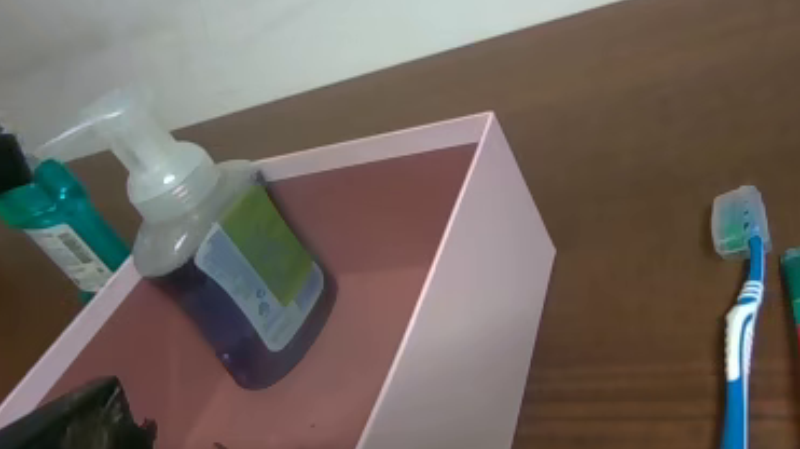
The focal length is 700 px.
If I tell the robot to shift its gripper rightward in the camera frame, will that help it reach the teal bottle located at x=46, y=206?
no
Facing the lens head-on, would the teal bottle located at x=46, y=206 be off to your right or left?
right
